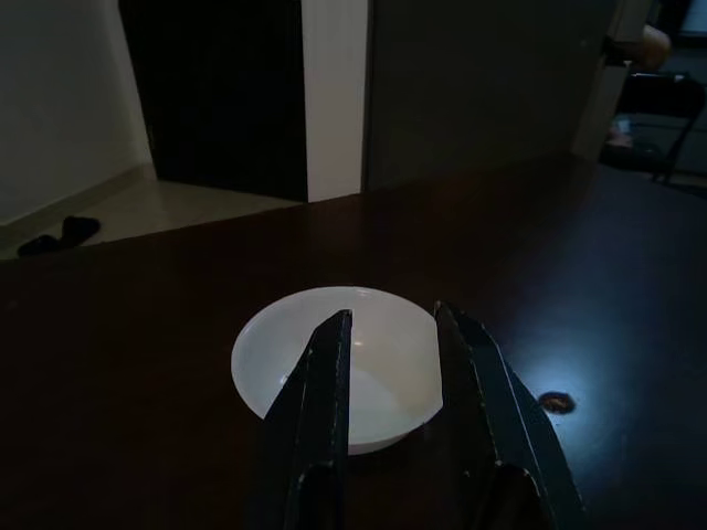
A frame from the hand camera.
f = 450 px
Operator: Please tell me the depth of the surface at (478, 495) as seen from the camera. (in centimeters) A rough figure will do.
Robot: That's 7 centimeters.
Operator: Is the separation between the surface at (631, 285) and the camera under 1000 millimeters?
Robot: Yes
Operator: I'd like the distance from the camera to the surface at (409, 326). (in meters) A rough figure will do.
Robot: Estimated at 0.35 meters.
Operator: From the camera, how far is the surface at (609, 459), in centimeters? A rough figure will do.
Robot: 29 centimeters.
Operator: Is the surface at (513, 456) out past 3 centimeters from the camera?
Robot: Yes
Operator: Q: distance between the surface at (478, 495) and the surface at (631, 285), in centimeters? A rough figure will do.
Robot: 48 centimeters or so.
